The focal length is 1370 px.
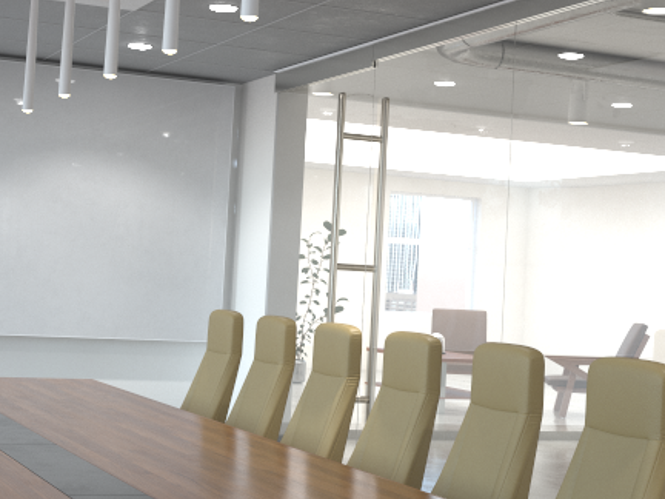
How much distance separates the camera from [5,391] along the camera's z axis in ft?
25.2

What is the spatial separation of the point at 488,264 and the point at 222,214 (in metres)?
4.62

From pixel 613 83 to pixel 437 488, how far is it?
10.4 feet

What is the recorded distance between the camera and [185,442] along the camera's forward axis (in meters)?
5.85

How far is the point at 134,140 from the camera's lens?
12693mm

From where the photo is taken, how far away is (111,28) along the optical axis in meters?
7.14

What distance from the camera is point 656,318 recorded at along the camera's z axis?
7.39m

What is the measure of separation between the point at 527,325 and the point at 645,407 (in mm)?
3881

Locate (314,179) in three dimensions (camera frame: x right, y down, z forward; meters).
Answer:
(-0.15, -0.59, 11.55)

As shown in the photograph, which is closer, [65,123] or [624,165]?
[624,165]

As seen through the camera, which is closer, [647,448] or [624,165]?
[647,448]

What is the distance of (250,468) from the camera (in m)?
5.17

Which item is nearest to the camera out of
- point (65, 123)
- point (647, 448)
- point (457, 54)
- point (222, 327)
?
point (647, 448)

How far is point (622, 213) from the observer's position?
7703 millimetres

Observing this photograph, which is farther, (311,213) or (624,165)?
(311,213)

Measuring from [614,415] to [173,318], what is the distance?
845cm

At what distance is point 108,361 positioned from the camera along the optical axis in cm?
1280

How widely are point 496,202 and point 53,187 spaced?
5005 mm

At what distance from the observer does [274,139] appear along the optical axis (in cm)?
1242

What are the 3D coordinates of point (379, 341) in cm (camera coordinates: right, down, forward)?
(35, 69, 1031)

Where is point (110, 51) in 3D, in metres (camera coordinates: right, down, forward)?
(-1.17, -1.04, 7.13)

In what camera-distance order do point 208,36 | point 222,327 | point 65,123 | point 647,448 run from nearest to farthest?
point 647,448 < point 222,327 < point 208,36 < point 65,123

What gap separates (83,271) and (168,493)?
8216 millimetres
